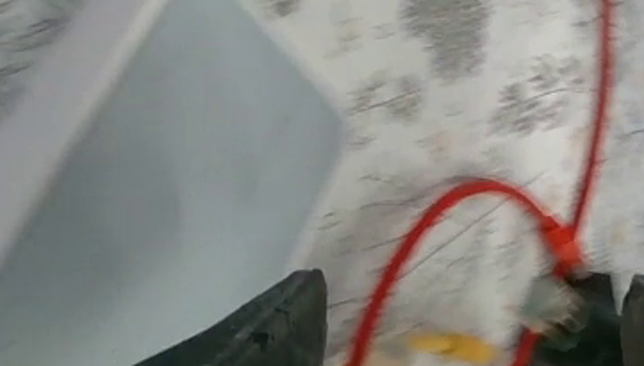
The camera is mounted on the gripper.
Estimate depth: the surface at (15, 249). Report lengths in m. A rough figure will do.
~0.14 m

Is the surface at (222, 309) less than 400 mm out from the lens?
Yep

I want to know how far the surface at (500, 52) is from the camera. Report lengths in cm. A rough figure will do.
~31 cm

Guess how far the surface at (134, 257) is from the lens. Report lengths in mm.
~163 mm

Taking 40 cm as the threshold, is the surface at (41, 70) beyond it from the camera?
Nope

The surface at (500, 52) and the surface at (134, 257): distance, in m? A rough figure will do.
~0.20 m

